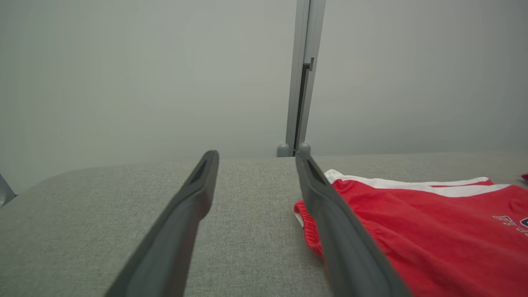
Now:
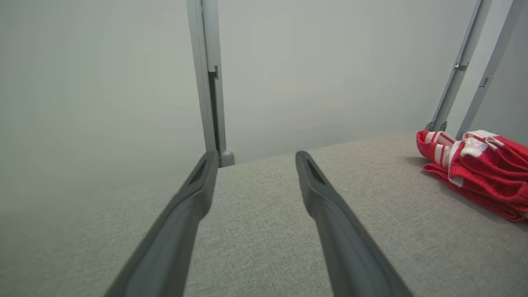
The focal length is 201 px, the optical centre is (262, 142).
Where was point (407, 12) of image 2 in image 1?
out of view
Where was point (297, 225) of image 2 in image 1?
hidden
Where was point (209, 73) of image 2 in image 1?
[304, 65]
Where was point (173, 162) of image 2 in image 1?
[255, 145]
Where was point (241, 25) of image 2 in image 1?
[344, 18]
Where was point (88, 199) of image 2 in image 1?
hidden
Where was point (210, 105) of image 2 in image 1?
[299, 96]
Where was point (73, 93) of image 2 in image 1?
[188, 72]
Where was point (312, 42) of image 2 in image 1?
[418, 39]
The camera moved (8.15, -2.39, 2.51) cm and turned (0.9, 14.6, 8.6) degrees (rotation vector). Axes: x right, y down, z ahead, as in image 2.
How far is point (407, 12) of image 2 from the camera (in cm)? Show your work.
In image 1: out of view, so can't triangulate
Depth ≈ 63.8 cm
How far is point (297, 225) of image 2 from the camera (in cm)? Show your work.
In image 1: hidden, so can't triangulate
Depth ≈ 23.6 cm
